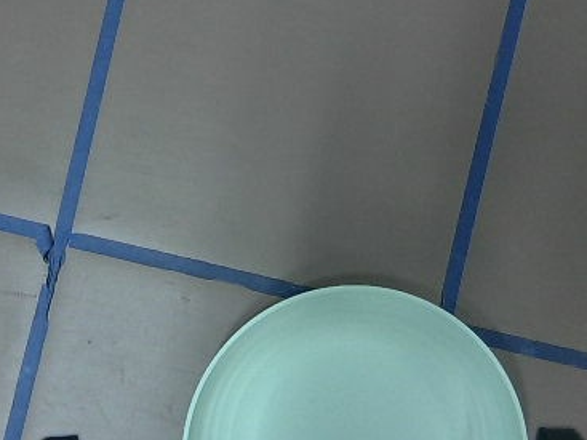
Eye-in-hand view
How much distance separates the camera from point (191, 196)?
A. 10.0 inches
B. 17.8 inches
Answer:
B
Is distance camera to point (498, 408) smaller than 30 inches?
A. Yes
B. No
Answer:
A
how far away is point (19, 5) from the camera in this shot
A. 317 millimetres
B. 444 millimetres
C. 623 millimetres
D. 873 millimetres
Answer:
B
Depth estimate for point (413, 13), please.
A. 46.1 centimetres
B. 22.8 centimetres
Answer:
A
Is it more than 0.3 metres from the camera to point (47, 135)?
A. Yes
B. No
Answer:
A
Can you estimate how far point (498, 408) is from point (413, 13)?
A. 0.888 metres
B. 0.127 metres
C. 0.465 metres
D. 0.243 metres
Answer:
D
